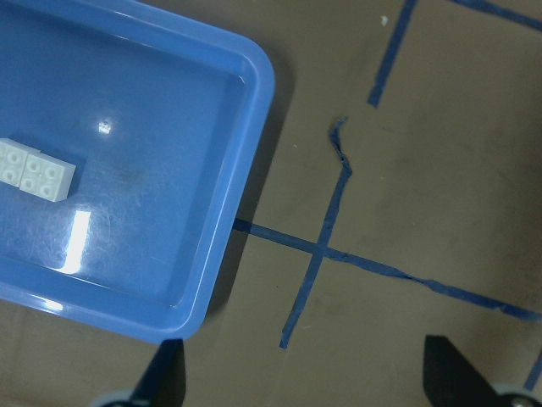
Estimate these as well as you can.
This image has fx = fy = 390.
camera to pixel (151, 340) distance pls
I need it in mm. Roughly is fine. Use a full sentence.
Relative to the camera, pixel (151, 340) sits at a depth of 338 millimeters.
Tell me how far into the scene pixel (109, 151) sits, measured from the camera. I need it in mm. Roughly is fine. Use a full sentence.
In this image, the depth of pixel (109, 151) is roughly 345 millimeters.
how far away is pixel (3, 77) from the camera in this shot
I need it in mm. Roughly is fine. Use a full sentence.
The estimated depth of pixel (3, 77) from the camera is 336 millimeters.
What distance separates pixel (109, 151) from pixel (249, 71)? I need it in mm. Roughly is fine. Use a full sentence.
The 3D distance between pixel (109, 151) and pixel (249, 71) comes to 141 millimeters.
